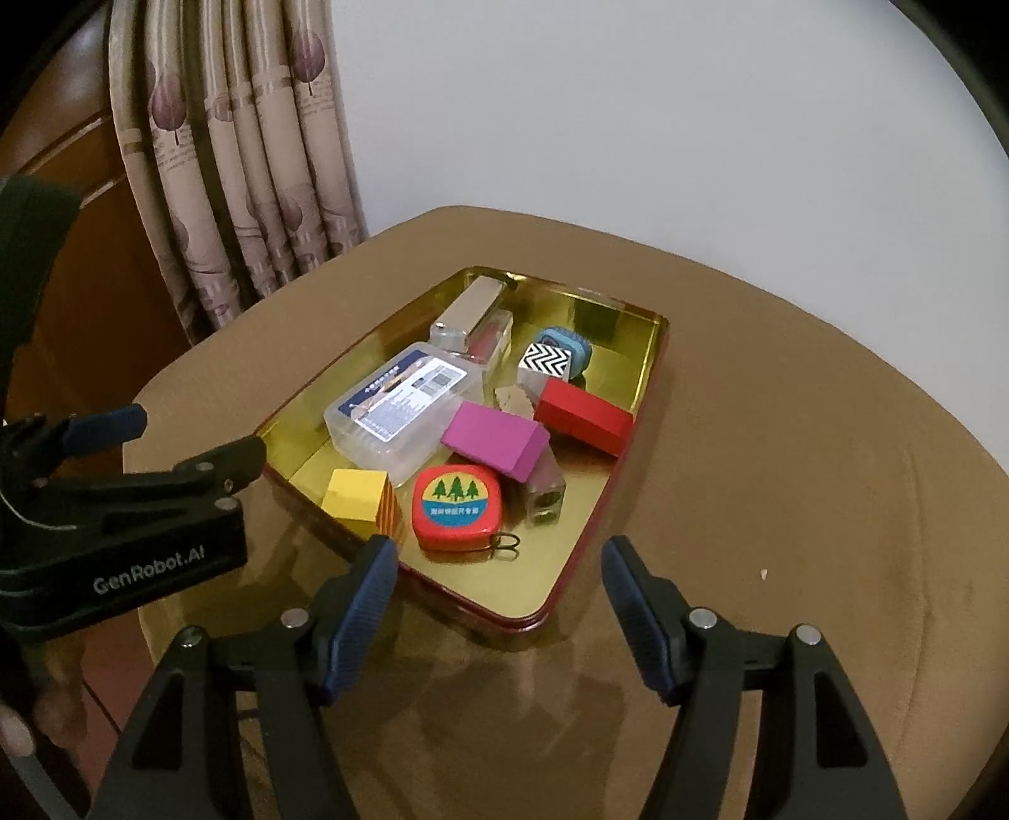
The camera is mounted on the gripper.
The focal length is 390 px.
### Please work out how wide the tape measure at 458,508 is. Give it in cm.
5.3

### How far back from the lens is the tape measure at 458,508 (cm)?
21.4

